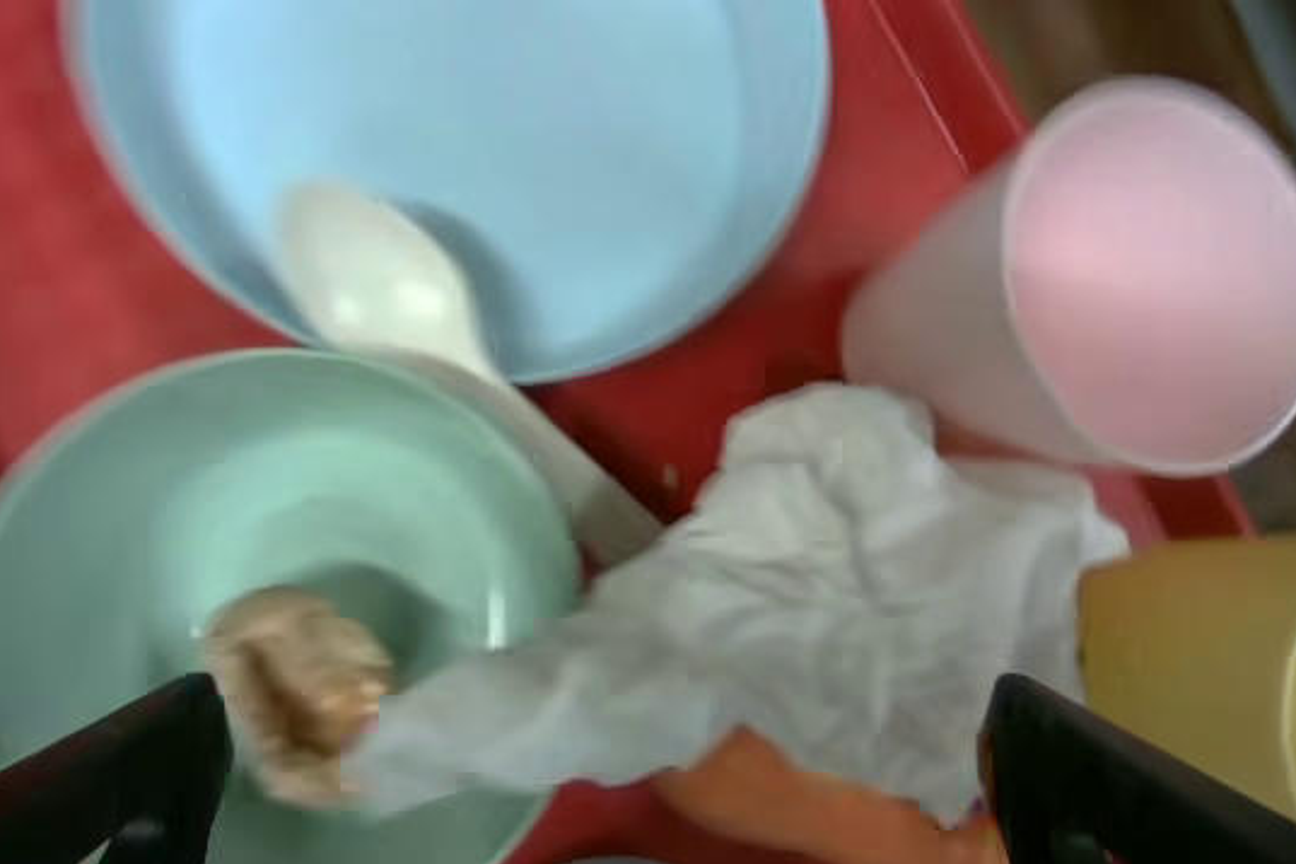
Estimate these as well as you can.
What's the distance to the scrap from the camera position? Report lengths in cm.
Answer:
About 17.3 centimetres
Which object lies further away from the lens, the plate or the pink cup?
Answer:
The plate
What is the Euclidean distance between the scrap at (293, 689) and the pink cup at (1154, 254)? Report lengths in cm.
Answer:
About 20.5 centimetres
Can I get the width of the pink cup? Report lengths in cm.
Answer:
About 8.2 centimetres
